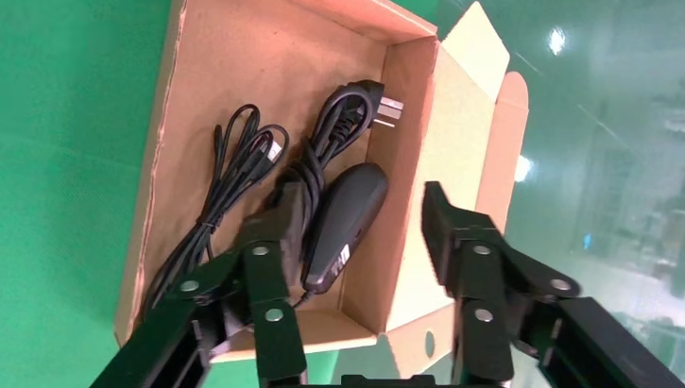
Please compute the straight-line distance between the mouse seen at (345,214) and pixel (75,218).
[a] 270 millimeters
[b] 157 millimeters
[b] 157 millimeters

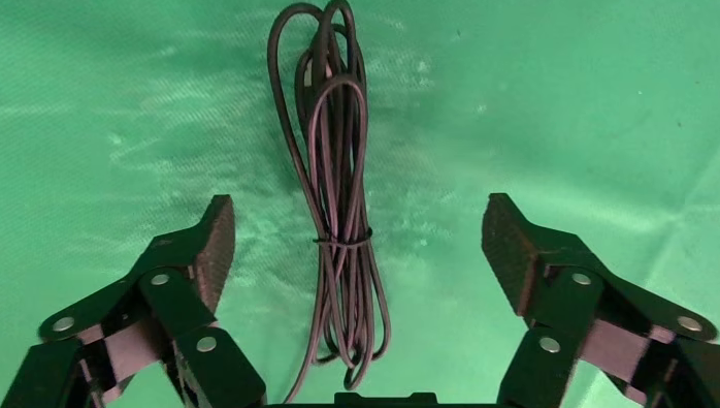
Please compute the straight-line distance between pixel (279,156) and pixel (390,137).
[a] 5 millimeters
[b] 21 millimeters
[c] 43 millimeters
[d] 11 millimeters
[c] 43 millimeters

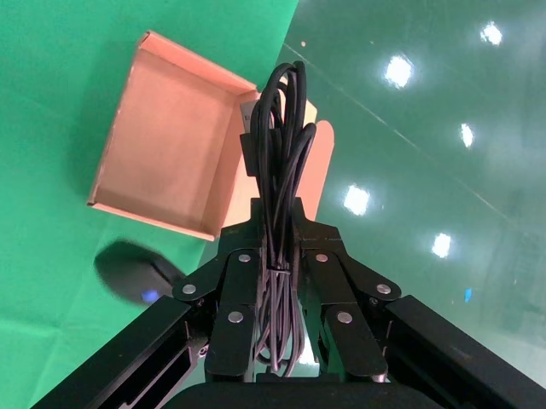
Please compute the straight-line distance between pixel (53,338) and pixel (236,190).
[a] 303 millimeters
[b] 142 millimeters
[a] 303 millimeters

